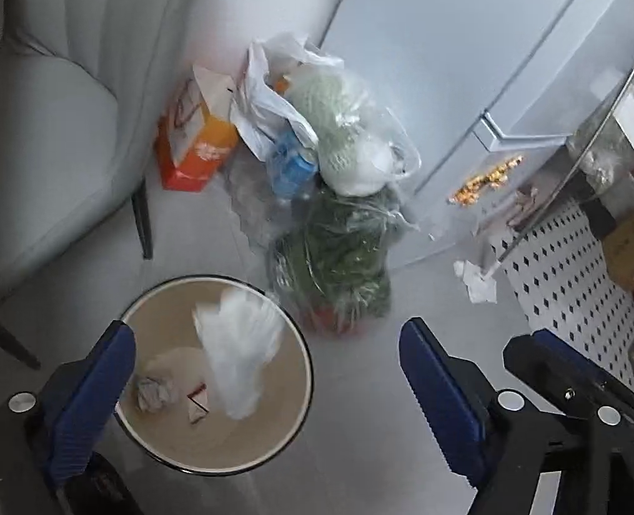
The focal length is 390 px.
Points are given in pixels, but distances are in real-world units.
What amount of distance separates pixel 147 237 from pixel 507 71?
77.8cm

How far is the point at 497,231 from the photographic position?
4.571 ft

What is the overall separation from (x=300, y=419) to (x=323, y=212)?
1.485 ft

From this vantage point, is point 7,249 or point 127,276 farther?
point 127,276

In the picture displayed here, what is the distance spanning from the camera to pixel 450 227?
0.999 m

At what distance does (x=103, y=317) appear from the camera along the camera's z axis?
752mm

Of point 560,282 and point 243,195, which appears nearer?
point 243,195

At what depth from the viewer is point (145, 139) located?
16.67 inches

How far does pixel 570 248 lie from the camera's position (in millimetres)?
1667

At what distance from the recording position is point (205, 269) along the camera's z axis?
0.907 m

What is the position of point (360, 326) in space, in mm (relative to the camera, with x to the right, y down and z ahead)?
(102, 161, 887)

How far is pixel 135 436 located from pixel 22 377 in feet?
1.707

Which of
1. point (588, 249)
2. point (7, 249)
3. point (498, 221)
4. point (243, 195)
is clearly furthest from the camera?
point (588, 249)

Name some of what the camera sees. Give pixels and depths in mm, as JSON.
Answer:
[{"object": "round beige trash bin", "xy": [297, 359], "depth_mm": 472}, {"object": "grey chair", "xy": [47, 70], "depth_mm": 461}, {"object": "small red-and-white scrap", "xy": [198, 403], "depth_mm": 566}, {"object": "orange box", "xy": [197, 139], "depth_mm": 804}, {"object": "crumpled paper ball", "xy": [155, 390], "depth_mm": 543}, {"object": "white fridge", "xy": [516, 8], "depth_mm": 468}]

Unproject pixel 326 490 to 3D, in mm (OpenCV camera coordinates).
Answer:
(41, 550, 786)

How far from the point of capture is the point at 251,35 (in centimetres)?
82.0

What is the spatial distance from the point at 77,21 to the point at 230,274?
0.663m

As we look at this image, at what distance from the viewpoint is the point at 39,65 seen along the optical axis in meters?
0.457
